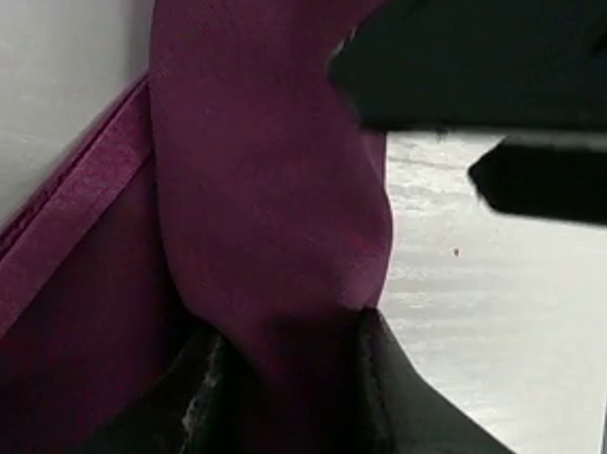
please estimate depth for the roll at x=268, y=136
Use a full sentence.

The picture puts the roll at x=268, y=136 at a depth of 13.0 centimetres.

The point at x=172, y=249 — depth? Use a full sentence.

The camera is separated from the point at x=172, y=249 by 13.5 centimetres.

The point at x=109, y=438 or the point at x=302, y=18: which one is farther away from the camera? Use a full sentence.

Of the two, the point at x=109, y=438 and the point at x=302, y=18, the farther is the point at x=302, y=18.

